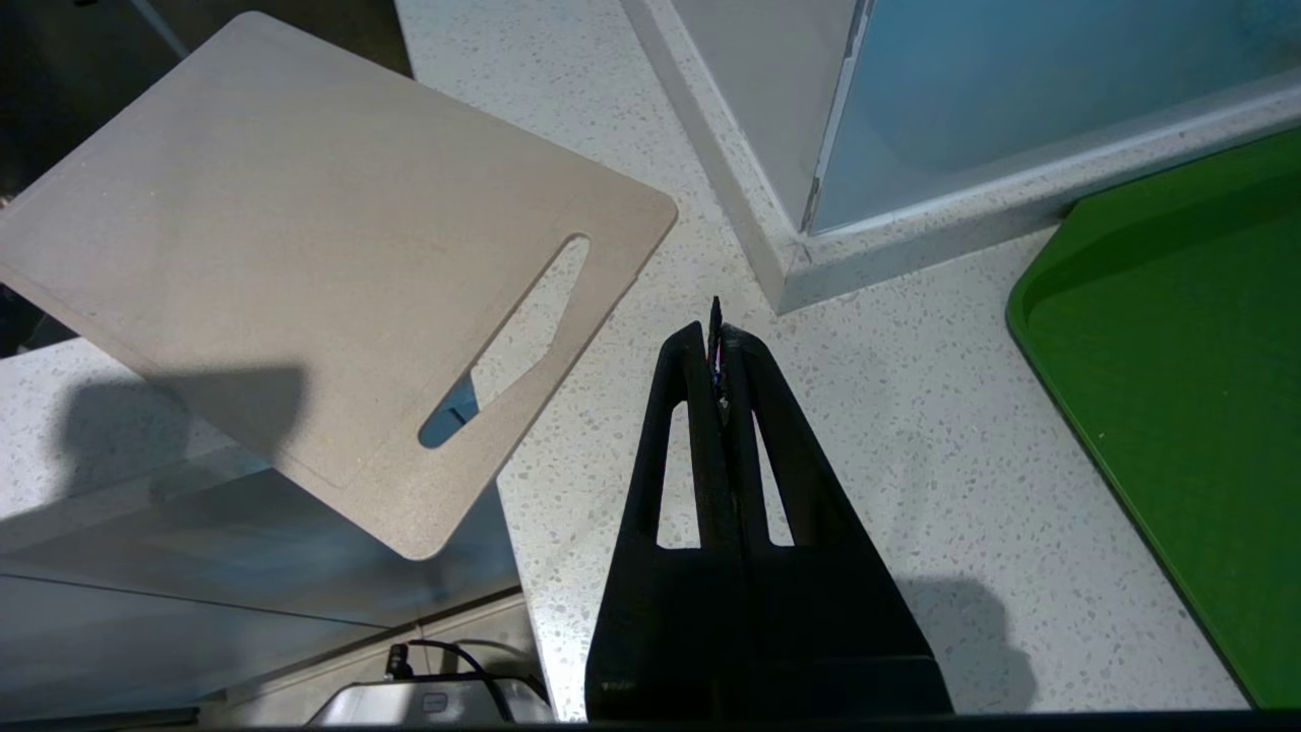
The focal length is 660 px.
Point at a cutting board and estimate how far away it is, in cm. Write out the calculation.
Pixel: (304, 254)
Opposite edges: (201, 416), (426, 87)
Apparent span = sqrt((426 - 201)^2 + (416 - 87)^2) = 399 px
Real span: about 24.6 cm
Distance = focal length * real span / apparent span = 660 * 24.6 / 399 = 40.7 cm
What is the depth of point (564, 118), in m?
0.426
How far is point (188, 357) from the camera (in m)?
0.359
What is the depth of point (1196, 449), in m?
0.310
